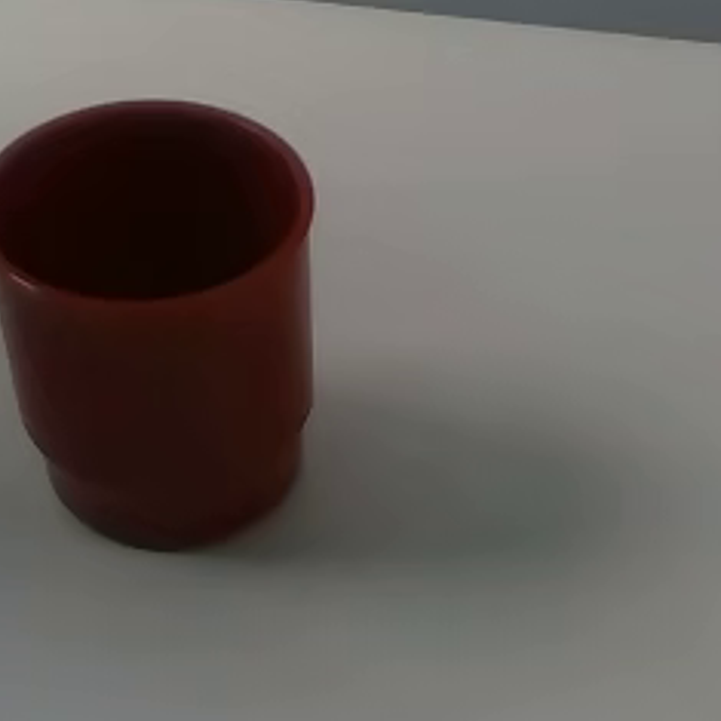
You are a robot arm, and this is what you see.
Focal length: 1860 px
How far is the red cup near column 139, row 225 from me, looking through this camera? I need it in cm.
45.3 centimetres.
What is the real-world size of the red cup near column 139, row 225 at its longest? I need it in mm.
104 millimetres.
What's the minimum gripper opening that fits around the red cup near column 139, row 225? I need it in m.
0.067 metres.
